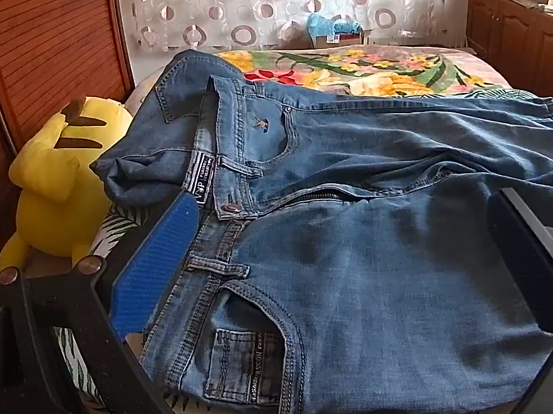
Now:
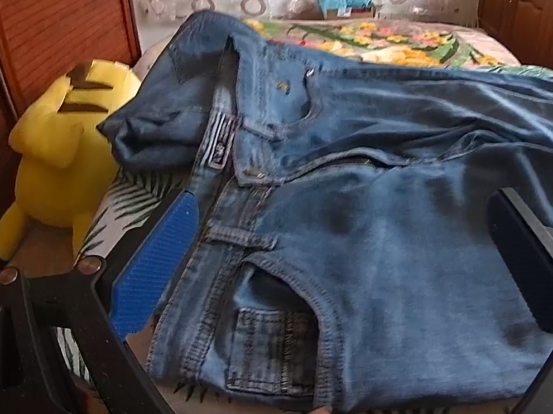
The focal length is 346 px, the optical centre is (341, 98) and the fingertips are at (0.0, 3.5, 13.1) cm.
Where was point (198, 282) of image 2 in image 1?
[181, 306]
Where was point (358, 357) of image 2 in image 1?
[318, 373]
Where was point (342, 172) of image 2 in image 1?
[312, 206]
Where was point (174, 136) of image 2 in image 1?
[159, 176]
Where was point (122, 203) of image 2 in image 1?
[115, 235]
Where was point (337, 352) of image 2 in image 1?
[299, 368]
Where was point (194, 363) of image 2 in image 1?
[176, 375]
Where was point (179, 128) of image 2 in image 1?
[163, 168]
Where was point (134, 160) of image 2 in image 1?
[124, 197]
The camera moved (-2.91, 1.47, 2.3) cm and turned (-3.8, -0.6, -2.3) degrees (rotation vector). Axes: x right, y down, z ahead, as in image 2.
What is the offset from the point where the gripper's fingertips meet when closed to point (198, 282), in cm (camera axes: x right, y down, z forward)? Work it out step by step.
In image 1: (181, 306)
Lens distortion: too large to triangulate
Depth by eye ≈ 20.0 cm
Right of the camera ≈ -9.9 cm
Down from the camera ≈ 12.8 cm
Offset = (right, down, depth) − fingertips = (-9.9, 12.8, 20.0) − (0.0, 3.5, 13.1) = (-9.9, 9.3, 6.9) cm
Between the fingers? no
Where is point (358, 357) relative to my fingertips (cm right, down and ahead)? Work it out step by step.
In image 1: (318, 373)
Lens distortion: too large to triangulate
Depth by eye ≈ 15.7 cm
Right of the camera ≈ 1.0 cm
Down from the camera ≈ 14.9 cm
Offset = (right, down, depth) − fingertips = (1.0, 14.9, 15.7) − (0.0, 3.5, 13.1) = (1.0, 11.4, 2.6) cm
Between the fingers? no
